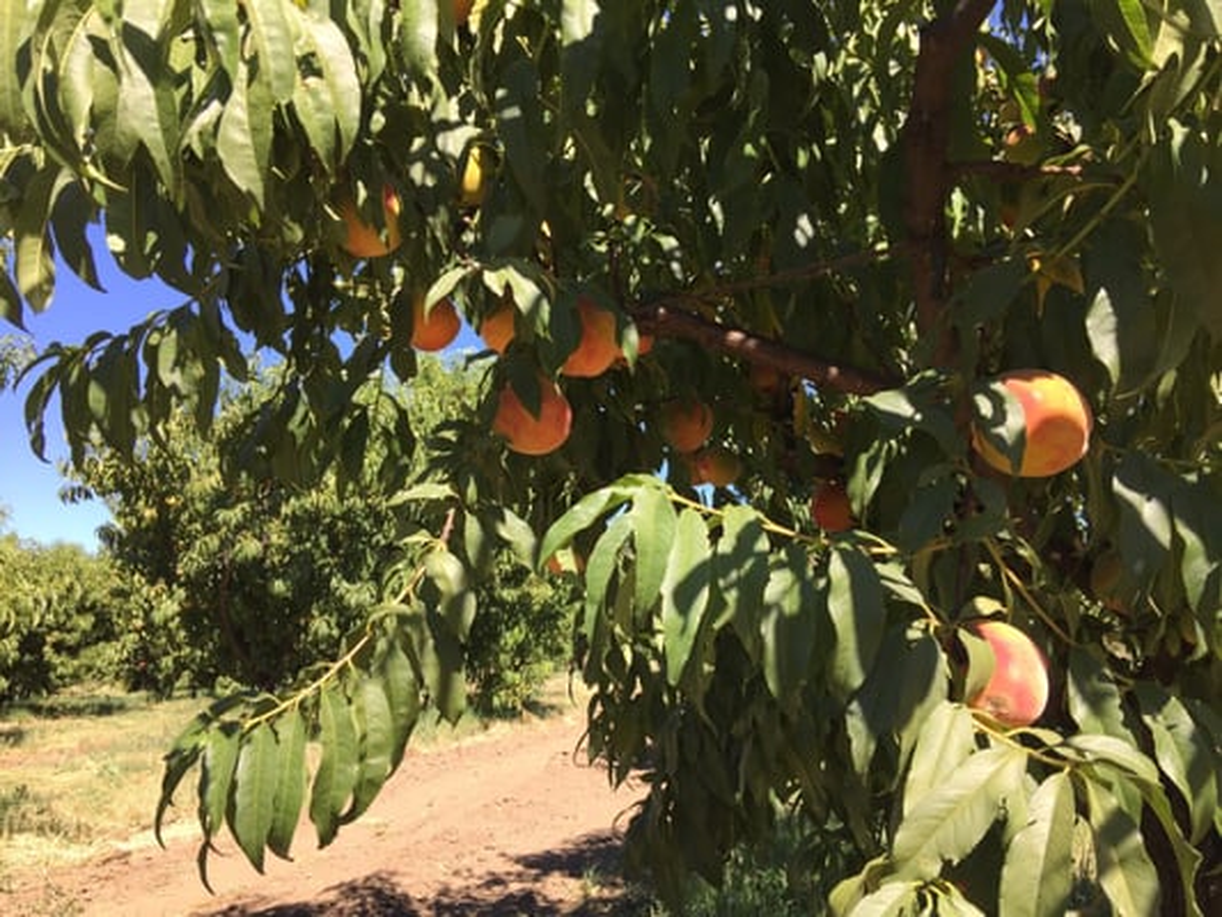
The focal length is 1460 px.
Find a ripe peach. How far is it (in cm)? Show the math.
Position in the image: (1042, 425)
Endpoints: (1021, 475), (1062, 377)
Size in pixels = √((1062 − 1021)² + (475 − 377)²) = 106 px
Physical size ≈ 7.4 cm
Depth = focal length × physical size / size in pixels = 1460 × 7.4 / 106 = 101.9 cm
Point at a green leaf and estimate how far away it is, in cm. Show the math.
Position in the image: (684, 592)
Endpoints: (675, 684), (693, 510)
Size in pixels = √((693 − 675)² + (684 − 510)²) = 175 px
Physical size ≈ 11.1 cm
Depth = focal length × physical size / size in pixels = 1460 × 11.1 / 175 = 92.6 cm
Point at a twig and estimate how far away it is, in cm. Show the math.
Position in the image: (757, 349)
Endpoints: (633, 310), (895, 386)
Size in pixels = √((895 − 633)² + (386 − 310)²) = 273 px
Physical size ≈ 23.0 cm
Depth = focal length × physical size / size in pixels = 1460 × 23.0 / 273 = 123.0 cm
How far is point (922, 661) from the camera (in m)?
0.916
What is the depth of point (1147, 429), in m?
1.195
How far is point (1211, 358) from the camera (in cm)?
107.9
